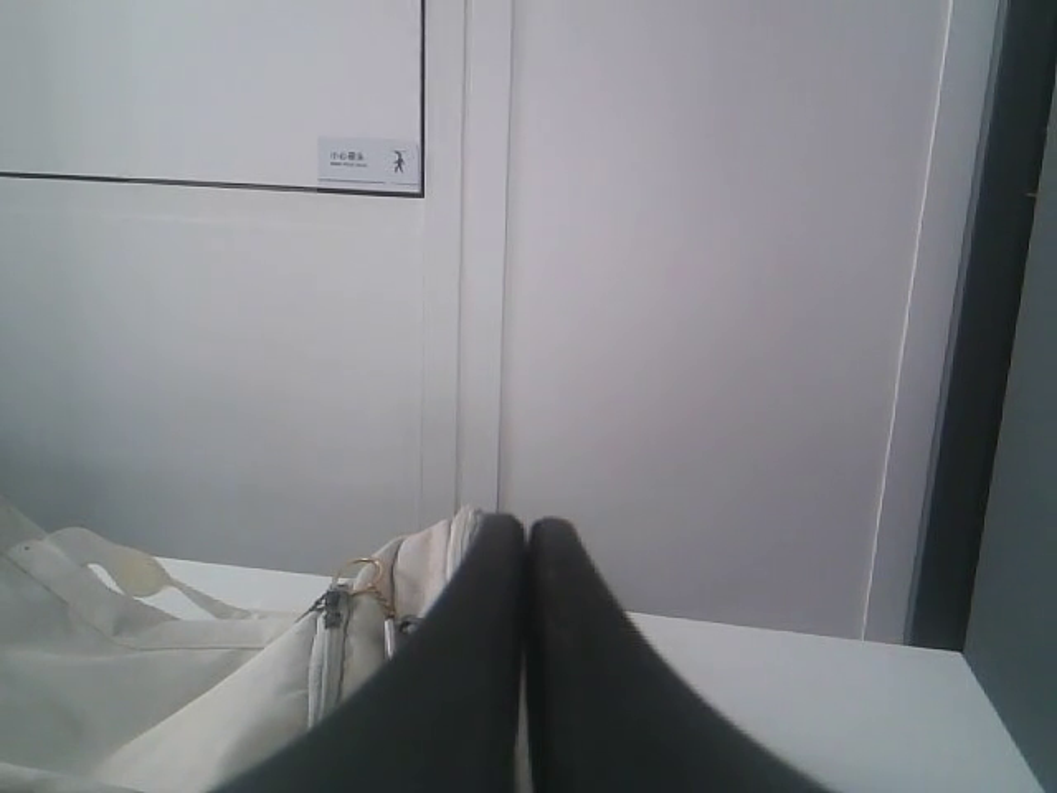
the white label located at (x=354, y=164) width across (centimetres) = 6.8
real length of the white label located at (x=354, y=164) (centimetres) = 14.7
more remote of the white label located at (x=354, y=164) and the bag located at (x=126, y=694) = white label
